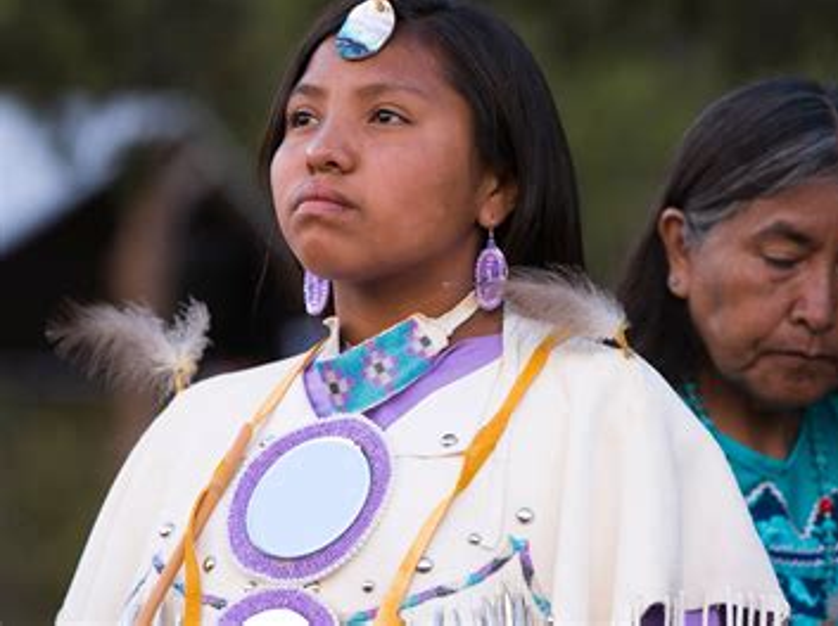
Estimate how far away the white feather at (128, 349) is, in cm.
699.8
